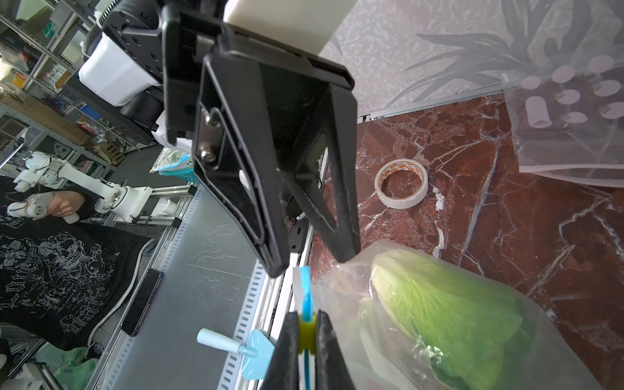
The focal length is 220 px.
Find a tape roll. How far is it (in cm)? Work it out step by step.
Pixel: (404, 164)
Endpoints: (399, 159), (403, 209)
Size in the image = sqrt((403 - 399)^2 + (209 - 159)^2) = 50 px
True size ≈ 9.8 cm
Depth = focal length * true size / size in the image = 220 * 9.8 / 50 = 43.1 cm
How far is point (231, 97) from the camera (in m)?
0.08
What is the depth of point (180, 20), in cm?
8.9
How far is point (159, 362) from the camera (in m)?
0.51
